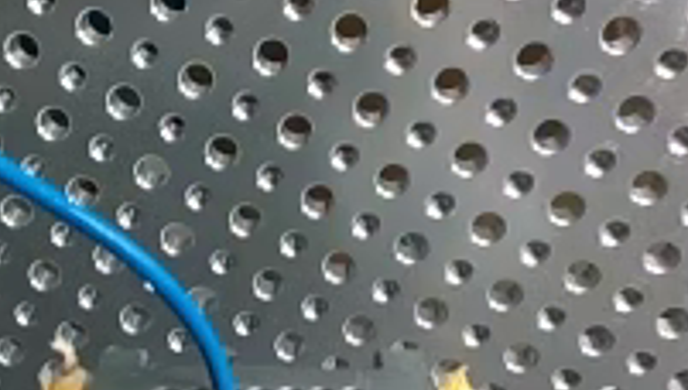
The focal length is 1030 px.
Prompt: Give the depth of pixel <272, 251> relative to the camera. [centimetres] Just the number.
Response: 27.8

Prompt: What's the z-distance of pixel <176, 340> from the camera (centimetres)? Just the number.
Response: 29.0

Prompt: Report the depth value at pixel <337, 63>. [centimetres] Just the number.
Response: 25.9

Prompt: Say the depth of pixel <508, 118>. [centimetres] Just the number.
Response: 26.5

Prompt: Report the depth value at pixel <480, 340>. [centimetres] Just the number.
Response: 29.0

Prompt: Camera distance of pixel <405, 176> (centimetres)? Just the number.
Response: 27.6

